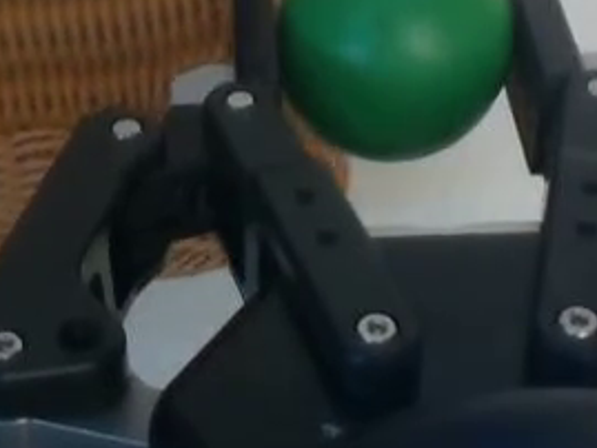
Input: Do you think the surface at [194, 296] or the surface at [27, 56] is closer to the camera?
Output: The surface at [27, 56]
Input: Less than 260 millimeters from the camera: is that where the surface at [38, 163] is?
Output: Nope
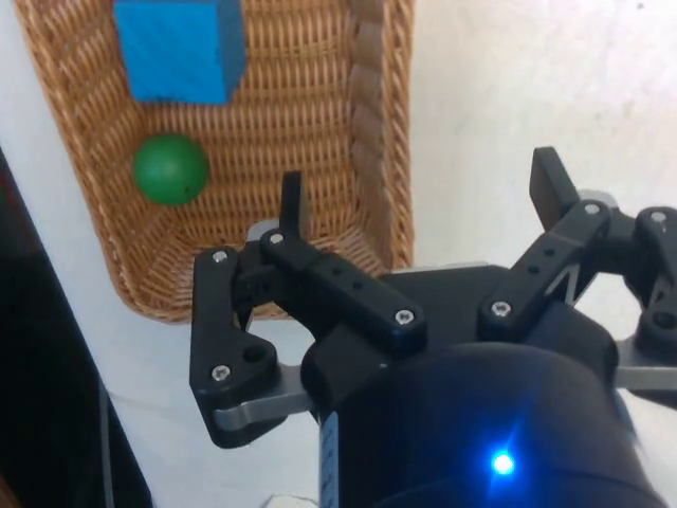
Input: Less than 200 millimeters from the camera: is that where the surface at [323, 232] is?
Output: Nope
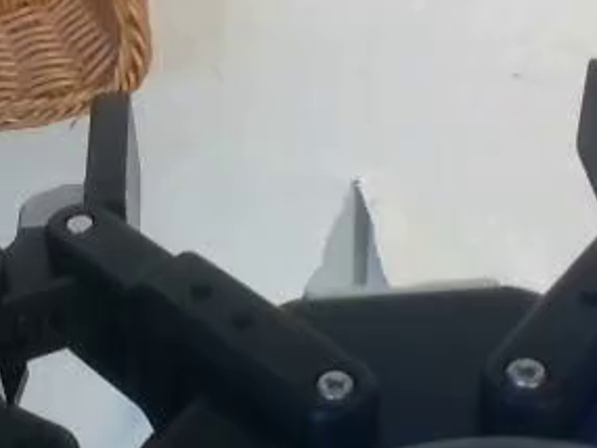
Input: Less than 1000 millimeters from the camera: is that where the surface at [51, 26] is?
Output: Yep
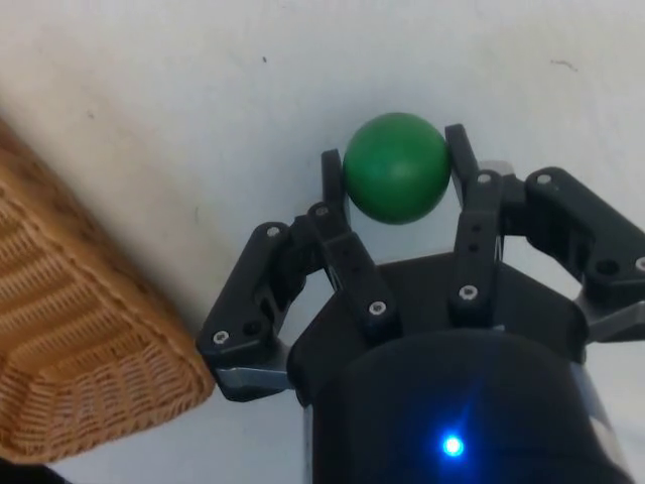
Input: Less than 730 millimeters from the camera: is that where the surface at [518, 155] is?
Output: Yep
